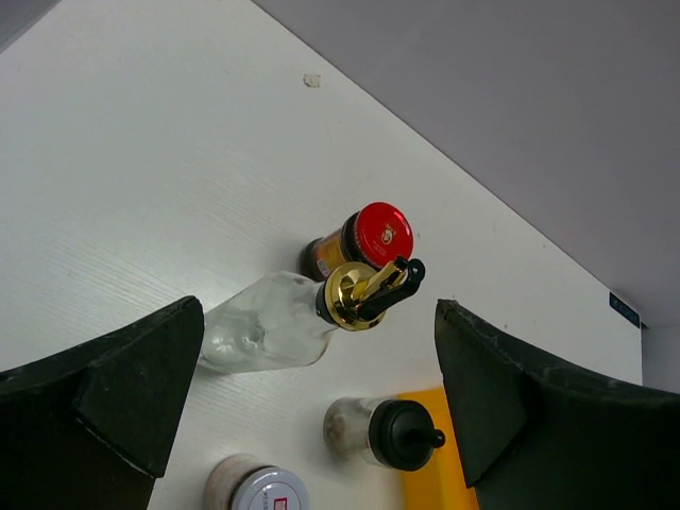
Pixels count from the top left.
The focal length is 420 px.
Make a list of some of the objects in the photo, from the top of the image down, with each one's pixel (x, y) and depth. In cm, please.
1. jar with red lid: [374, 236]; 38.8 cm
2. clear glass oil bottle: [281, 320]; 25.0 cm
3. jar with white lid: [241, 481]; 32.6 cm
4. yellow box: [440, 485]; 42.1 cm

